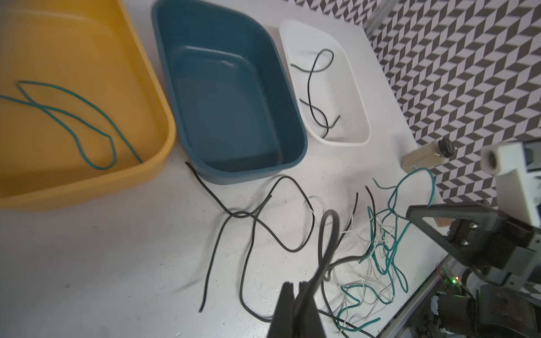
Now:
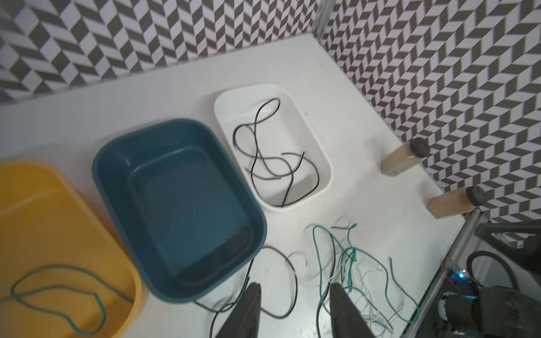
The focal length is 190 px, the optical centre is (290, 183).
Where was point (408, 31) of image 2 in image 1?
[453, 51]
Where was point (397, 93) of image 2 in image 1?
[426, 107]
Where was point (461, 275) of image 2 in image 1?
[454, 281]
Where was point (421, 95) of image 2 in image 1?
[448, 113]
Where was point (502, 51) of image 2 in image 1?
[533, 89]
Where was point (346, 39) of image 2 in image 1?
[391, 45]
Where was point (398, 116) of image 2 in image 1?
[420, 129]
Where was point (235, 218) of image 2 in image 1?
[268, 139]
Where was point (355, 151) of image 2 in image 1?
[381, 139]
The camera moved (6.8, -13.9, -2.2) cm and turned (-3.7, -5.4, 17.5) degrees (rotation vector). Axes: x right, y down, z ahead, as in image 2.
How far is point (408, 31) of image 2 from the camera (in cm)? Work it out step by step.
Match in image 1: (453, 51)
Lens distortion: small, but non-square pixels can throw off triangulation
Estimated depth ≈ 47.8 cm
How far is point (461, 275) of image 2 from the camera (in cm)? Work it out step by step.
Match in image 1: (454, 281)
Lens distortion: small, but non-square pixels can throw off triangulation
Estimated depth ≈ 42.4 cm
